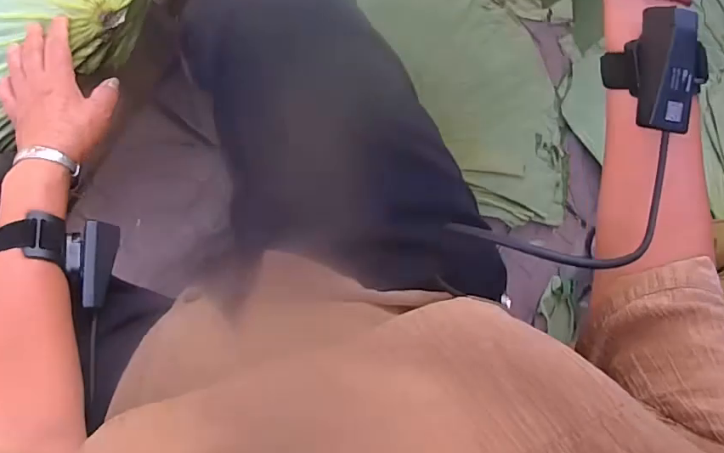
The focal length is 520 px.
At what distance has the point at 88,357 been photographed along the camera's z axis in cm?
33.6

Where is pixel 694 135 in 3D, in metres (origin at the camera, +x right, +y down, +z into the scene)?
(0.227, -0.053, 0.296)

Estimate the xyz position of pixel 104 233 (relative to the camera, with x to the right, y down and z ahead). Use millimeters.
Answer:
(-192, 8, 360)

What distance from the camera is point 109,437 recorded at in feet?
0.833

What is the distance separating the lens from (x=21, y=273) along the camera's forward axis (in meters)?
0.291

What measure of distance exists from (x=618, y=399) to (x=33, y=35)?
1.654 ft

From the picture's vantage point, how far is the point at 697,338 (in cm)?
23.9

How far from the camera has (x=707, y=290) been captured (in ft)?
0.895

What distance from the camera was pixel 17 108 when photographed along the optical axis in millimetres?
358

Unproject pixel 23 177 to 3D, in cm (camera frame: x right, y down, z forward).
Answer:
(-24.5, -3.1, 32.2)

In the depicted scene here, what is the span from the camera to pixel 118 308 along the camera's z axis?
0.381m

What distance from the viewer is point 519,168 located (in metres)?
0.857

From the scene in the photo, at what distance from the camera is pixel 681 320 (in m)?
0.257
